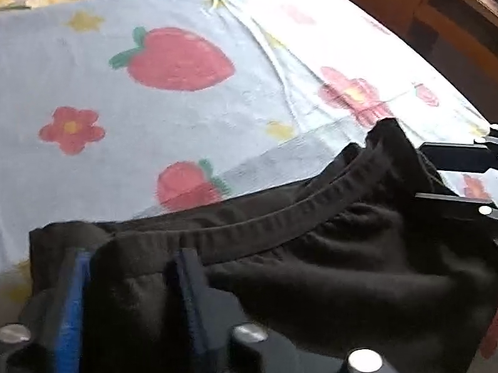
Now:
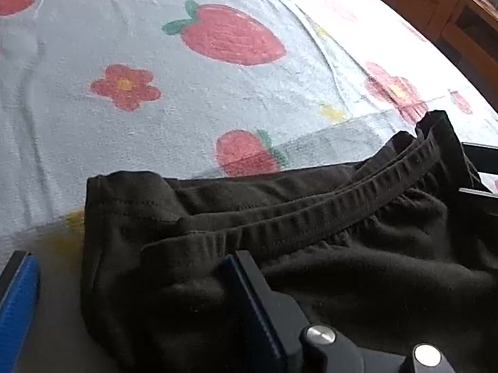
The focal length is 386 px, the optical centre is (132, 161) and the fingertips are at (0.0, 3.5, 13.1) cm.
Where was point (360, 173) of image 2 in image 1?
[302, 193]
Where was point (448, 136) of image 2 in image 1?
[399, 143]
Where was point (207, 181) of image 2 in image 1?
[146, 220]
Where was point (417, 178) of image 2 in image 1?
[363, 191]
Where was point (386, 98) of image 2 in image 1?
[342, 104]
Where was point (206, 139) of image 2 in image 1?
[148, 175]
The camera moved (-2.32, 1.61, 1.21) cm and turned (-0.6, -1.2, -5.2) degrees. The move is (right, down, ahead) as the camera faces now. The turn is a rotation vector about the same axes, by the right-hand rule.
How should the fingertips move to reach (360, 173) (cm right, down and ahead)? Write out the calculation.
In image 1: (302, 193)
Lens distortion: too large to triangulate
Depth ≈ 15.6 cm
Right of the camera ≈ 10.5 cm
Down from the camera ≈ 0.5 cm
From the fingertips = (right, down, depth) − fingertips = (10.5, 0.5, 15.6) − (0.0, 3.5, 13.1) = (10.5, -3.0, 2.5) cm
Is that point where the fingertips would close? no
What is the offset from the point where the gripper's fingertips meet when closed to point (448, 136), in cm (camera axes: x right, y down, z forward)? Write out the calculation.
In image 1: (399, 143)
Lens distortion: too large to triangulate
Depth ≈ 15.3 cm
Right of the camera ≈ 16.7 cm
Down from the camera ≈ -1.4 cm
From the fingertips = (right, down, depth) − fingertips = (16.7, -1.4, 15.3) − (0.0, 3.5, 13.1) = (16.7, -4.9, 2.2) cm
Is that point where the fingertips would close? no
